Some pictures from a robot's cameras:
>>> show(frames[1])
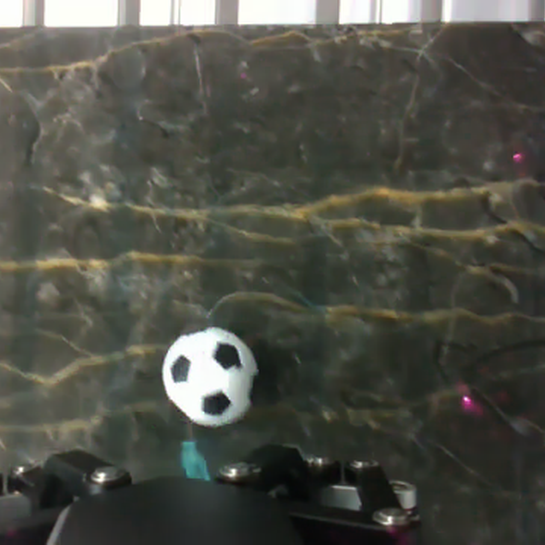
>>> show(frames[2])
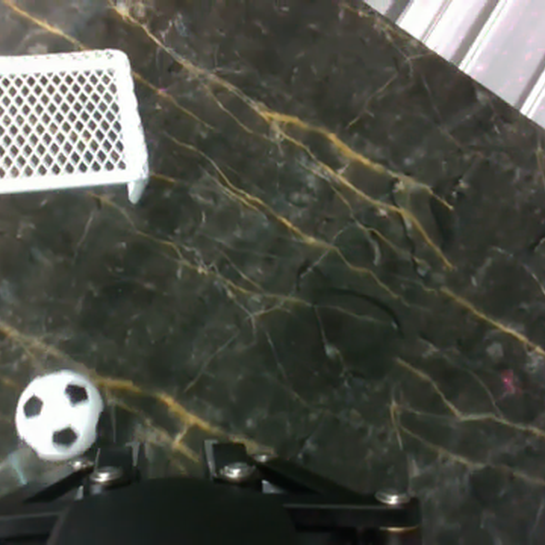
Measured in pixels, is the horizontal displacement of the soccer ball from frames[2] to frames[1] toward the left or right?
right

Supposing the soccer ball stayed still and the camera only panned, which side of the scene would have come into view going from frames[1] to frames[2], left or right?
right

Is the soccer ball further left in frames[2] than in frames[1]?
yes

